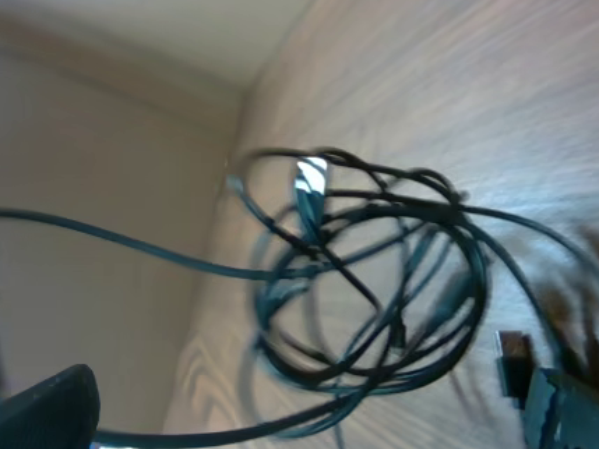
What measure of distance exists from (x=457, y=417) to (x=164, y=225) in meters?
0.81

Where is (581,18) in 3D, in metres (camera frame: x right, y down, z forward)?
(0.144, -0.105, 0.222)

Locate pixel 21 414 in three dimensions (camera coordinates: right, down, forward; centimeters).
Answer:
(-4.4, 3.0, 7.3)

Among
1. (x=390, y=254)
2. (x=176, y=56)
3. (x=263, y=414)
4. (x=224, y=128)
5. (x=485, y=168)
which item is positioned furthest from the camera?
(x=224, y=128)

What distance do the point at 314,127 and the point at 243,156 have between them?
322mm

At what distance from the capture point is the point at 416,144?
1.087 feet

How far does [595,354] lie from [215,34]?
830mm

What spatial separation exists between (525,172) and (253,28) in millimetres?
689

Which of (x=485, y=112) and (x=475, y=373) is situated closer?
(x=475, y=373)

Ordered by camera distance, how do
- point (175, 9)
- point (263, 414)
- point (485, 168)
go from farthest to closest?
point (175, 9) > point (263, 414) > point (485, 168)

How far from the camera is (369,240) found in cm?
35.9

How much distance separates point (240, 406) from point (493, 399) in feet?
1.24

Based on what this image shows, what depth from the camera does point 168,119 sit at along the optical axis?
0.98 metres

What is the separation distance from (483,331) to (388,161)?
0.17 metres

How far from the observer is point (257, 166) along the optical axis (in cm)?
73.5

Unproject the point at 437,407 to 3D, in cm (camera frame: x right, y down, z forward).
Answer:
(7.6, 10.1, 24.5)

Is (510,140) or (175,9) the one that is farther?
(175,9)

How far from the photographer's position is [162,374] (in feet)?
3.04

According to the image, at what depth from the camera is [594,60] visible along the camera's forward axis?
0.21 m

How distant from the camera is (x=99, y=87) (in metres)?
0.94

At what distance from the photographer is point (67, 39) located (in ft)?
3.02

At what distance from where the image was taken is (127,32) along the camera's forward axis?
35.45 inches

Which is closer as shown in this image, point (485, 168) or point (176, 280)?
point (485, 168)
